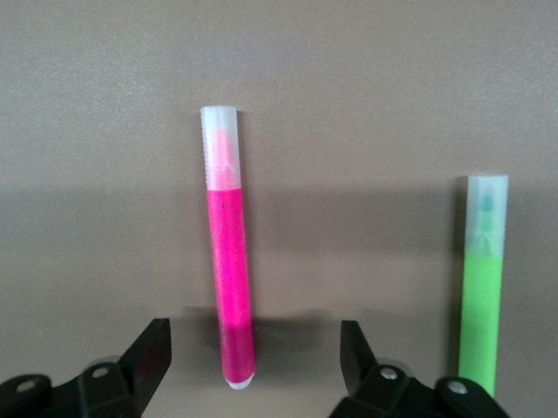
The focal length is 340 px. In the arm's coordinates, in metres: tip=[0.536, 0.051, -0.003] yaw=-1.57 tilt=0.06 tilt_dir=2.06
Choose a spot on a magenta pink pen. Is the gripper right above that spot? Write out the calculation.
Magenta pink pen: at (220, 130)
Spot straight below the gripper: (259, 330)
Gap right in the picture ≈ -0.013 m
Gap up in the picture ≈ 0.096 m
Picture right, in the arm's axes = (cos(yaw), sin(yaw)) = (cos(-1.57), sin(-1.57)) = (0.001, -1.000)
Picture up, in the arm's axes = (-sin(yaw), cos(yaw)) = (1.000, 0.001)
Move = gap right · picture right + gap up · picture up = -0.013 · (0.001, -1.000) + 0.096 · (1.000, 0.001) = (0.096, 0.013) m
Goal = tip + move = (0.536, 0.051) + (0.096, 0.013) = (0.632, 0.064) m
Distance to move = √(0.096² + 0.013²) = 0.097 m
Lined up (within 0.02 m)? 0.097 ≥ 0.02, so no
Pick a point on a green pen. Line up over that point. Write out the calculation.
Green pen: at (486, 191)
Spot straight below the gripper: (259, 330)
Gap right in the picture ≈ 0.101 m
Gap up in the picture ≈ 0.068 m
Picture right, in the arm's axes = (cos(yaw), sin(yaw)) = (cos(-1.57), sin(-1.57)) = (0.001, -1.000)
Picture up, in the arm's axes = (-sin(yaw), cos(yaw)) = (1.000, 0.001)
Move = gap right · picture right + gap up · picture up = 0.101 · (0.001, -1.000) + 0.068 · (1.000, 0.001) = (0.068, -0.101) m
Goal = tip + move = (0.536, 0.051) + (0.068, -0.101) = (0.604, -0.050) m
Distance to move = √(0.068² + (-0.101)²) = 0.122 m
Lined up to begin with (within 0.02 m)? 0.122 ≥ 0.02, so no
